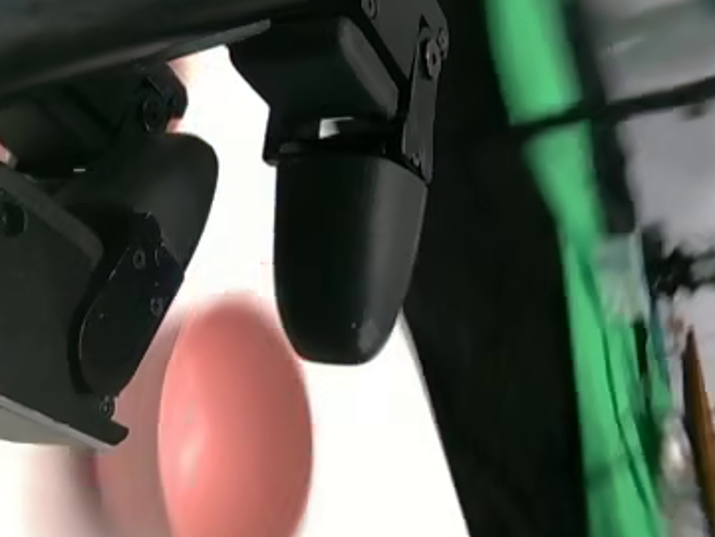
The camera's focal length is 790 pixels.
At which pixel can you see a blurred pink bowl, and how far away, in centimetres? (229, 440), 38.8 cm
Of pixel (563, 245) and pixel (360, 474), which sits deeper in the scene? That's pixel (563, 245).
